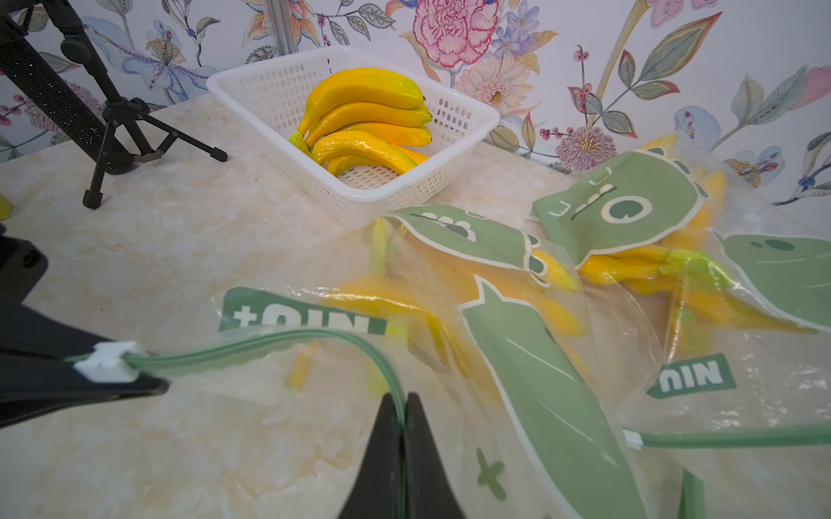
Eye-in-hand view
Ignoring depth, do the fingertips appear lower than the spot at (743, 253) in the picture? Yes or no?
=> Yes.
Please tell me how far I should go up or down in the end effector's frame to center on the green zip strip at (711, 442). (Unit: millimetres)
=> Down by 137 millimetres.
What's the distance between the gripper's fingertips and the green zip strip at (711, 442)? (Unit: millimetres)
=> 283 millimetres.
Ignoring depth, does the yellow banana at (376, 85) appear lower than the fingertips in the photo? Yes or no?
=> No.
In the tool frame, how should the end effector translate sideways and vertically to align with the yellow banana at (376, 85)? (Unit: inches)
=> Left by 1.7 inches; up by 3.8 inches.
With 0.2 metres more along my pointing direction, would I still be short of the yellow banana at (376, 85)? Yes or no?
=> Yes.
